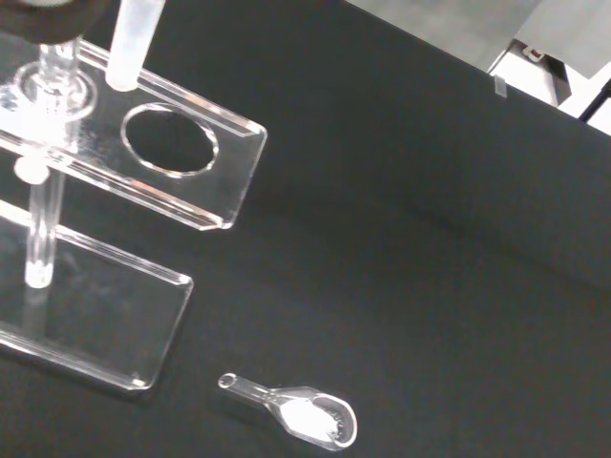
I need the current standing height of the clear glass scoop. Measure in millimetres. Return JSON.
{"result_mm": 22}
